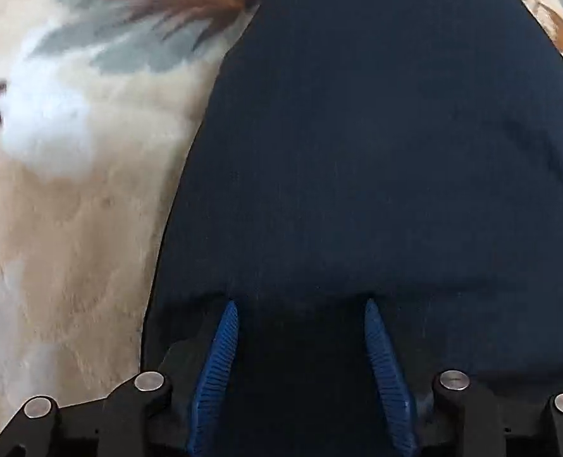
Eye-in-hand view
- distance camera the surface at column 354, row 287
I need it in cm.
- I'd estimate 12.9 cm.
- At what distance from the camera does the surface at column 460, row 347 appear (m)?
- 0.133 m or so.
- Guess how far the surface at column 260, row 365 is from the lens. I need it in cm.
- That's 11.9 cm.
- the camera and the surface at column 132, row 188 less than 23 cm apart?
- yep
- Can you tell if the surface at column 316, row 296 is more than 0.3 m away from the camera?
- nope
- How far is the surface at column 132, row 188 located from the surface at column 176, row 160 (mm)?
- The distance is about 20 mm.
